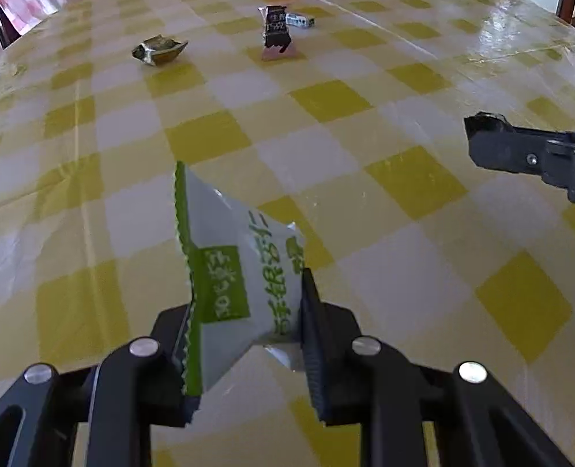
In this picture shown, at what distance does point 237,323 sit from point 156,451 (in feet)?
0.327

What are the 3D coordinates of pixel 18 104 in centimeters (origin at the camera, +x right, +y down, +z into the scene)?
(-32.2, -14.7, 31.5)

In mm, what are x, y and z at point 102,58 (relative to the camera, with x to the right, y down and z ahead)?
(-238, -223, 373)

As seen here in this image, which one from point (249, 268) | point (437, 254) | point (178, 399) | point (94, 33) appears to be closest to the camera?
point (178, 399)

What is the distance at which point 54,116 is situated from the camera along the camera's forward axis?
0.956 feet

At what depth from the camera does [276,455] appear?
132 mm

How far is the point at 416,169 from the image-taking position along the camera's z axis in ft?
0.779

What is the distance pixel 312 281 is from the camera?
11.0 centimetres

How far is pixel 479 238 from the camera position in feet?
0.657

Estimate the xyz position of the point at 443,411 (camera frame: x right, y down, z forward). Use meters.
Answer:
(0.037, 0.042, 0.069)

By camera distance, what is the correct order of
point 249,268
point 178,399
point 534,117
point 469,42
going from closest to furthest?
point 178,399
point 249,268
point 534,117
point 469,42

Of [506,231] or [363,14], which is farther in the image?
[363,14]

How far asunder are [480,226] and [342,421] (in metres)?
0.181

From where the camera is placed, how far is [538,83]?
334 millimetres

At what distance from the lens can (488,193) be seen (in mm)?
223

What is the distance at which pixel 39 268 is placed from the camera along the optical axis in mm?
184

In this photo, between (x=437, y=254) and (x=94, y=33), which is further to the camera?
(x=94, y=33)

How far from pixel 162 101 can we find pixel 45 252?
0.177 meters

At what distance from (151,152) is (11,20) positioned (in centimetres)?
118.6

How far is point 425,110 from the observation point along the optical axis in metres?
0.284

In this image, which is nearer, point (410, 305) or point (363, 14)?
point (410, 305)

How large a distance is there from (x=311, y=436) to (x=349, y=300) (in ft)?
0.234

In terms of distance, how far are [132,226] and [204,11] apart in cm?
42.7
